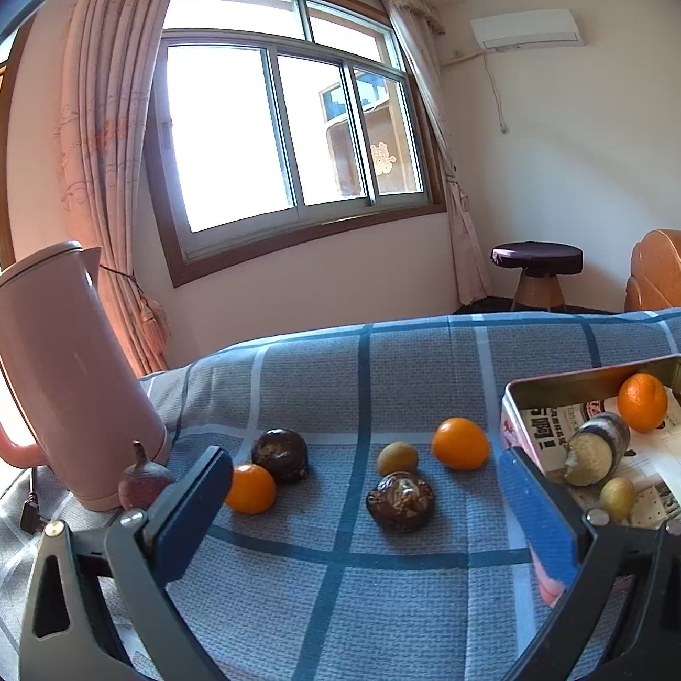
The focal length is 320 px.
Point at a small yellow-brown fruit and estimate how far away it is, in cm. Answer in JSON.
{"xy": [400, 454], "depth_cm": 20.6}
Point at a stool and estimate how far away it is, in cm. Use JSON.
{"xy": [543, 261], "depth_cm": 156.1}
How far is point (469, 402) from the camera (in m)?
0.25
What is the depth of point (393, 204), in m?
1.74
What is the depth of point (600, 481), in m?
0.16
